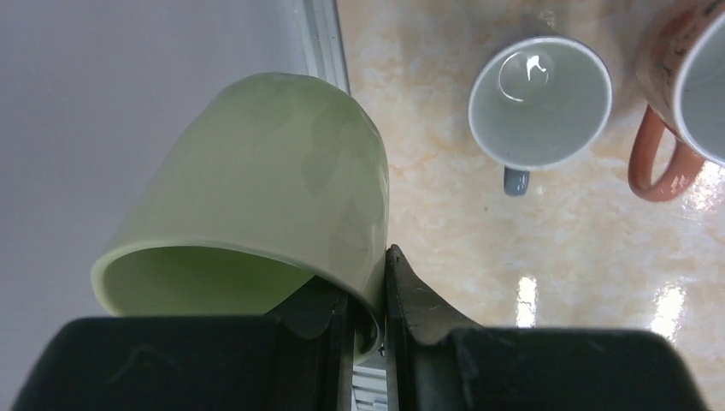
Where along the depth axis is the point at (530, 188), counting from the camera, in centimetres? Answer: ~29.8 centimetres
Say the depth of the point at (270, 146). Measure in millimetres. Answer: ~106 millimetres
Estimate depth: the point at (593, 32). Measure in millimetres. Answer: ~236 millimetres
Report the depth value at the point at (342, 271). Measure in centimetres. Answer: ~9.4 centimetres
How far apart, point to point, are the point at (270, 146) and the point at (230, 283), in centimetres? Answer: ~7.0 centimetres
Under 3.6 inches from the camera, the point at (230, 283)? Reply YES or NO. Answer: NO
